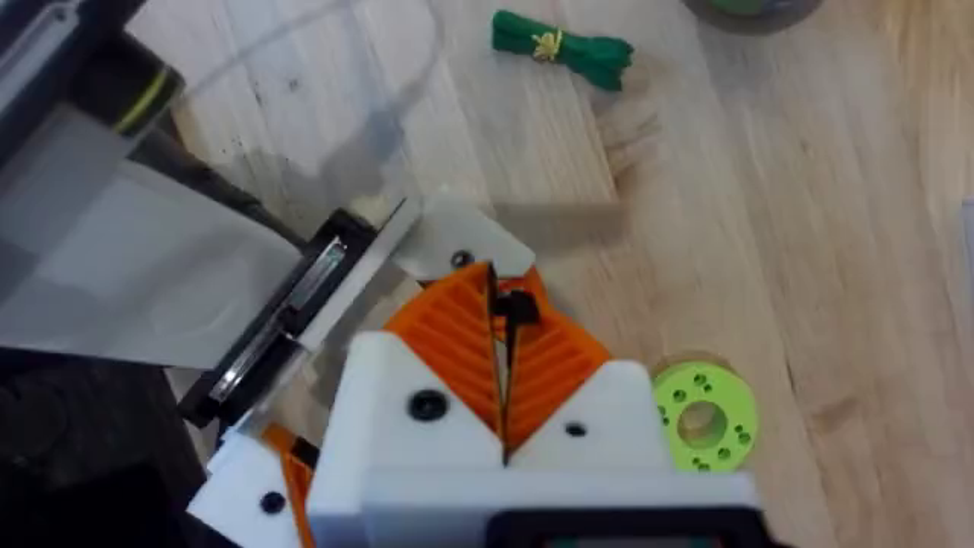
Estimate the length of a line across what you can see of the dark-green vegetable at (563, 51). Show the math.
Physical size ≈ 9.5 cm
Opposite edges: (492, 35), (627, 67)
Size in pixels = √((627 - 492)² + (67 - 35)²) = 139 px
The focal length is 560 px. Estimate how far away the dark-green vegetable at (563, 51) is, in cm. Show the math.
Depth = focal length · physical size / size in pixels = 560 · 9.5 / 139 = 38.3 cm
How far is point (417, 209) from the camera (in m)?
0.22
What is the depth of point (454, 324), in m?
0.17
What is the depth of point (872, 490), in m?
0.44
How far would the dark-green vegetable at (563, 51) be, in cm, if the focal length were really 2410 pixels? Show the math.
Depth = focal length · physical size / size in pixels = 2410 · 9.5 / 139 = 164.7 cm
